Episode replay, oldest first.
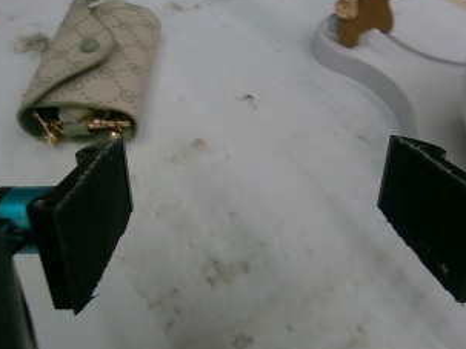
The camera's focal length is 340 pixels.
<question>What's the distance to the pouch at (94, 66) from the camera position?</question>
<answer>18.3 cm</answer>
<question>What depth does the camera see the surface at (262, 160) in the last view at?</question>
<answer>19.0 cm</answer>
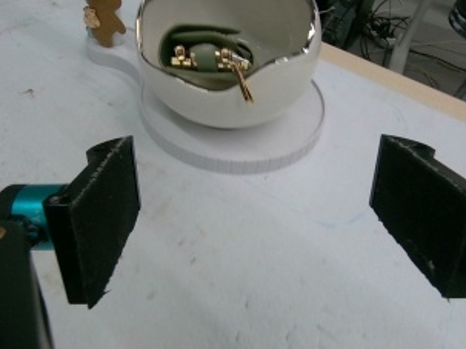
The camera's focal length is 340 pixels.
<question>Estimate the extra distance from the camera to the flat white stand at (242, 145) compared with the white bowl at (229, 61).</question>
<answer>4.6 cm</answer>
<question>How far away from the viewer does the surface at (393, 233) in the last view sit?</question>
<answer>10.1 cm</answer>
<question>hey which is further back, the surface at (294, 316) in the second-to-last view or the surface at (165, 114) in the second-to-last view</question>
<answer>the surface at (165, 114) in the second-to-last view</answer>
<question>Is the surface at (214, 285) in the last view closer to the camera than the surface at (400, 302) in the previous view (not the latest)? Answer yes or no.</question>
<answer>no</answer>
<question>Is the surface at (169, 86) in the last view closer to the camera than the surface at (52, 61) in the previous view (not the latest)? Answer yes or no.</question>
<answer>no</answer>
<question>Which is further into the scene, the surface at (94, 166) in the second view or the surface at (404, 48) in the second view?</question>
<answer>the surface at (404, 48) in the second view</answer>
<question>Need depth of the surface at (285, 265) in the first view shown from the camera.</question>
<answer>15.5 cm</answer>
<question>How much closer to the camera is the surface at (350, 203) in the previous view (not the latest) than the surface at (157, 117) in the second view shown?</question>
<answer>9.2 cm</answer>
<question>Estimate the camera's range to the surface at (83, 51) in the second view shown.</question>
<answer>34.6 cm</answer>
